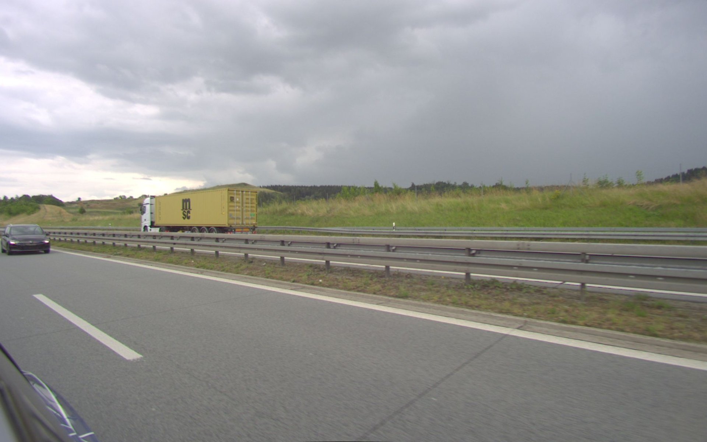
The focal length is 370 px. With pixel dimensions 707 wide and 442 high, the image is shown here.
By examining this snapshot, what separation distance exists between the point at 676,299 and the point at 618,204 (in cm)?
1826

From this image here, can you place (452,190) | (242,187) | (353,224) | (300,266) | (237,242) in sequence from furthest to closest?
(353,224)
(452,190)
(242,187)
(237,242)
(300,266)

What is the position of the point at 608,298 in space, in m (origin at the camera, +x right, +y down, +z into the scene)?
(4.26, 1.24, 5.99)

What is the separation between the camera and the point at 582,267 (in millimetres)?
5840

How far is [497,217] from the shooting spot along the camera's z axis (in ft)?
79.9

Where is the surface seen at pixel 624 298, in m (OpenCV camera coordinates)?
(4.38, 1.22, 5.83)

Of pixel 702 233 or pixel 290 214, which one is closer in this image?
pixel 702 233

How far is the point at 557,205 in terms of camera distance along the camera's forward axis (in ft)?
75.2

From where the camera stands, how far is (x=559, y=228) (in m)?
19.7

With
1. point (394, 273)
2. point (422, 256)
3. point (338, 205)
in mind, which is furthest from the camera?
point (338, 205)

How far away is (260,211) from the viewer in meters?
24.6

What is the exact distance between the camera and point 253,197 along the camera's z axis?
950 inches

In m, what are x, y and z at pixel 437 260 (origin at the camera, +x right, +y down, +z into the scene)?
(1.83, 0.80, 7.53)

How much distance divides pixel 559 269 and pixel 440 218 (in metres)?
21.2

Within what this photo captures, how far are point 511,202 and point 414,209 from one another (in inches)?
289

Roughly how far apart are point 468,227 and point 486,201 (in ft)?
10.5

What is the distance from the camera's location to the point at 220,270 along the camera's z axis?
1170cm

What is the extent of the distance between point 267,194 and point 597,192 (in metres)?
21.0

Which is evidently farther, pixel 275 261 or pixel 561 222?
pixel 561 222

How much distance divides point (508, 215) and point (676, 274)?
783 inches

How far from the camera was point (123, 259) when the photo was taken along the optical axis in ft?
55.8

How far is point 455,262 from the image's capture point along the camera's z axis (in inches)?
289
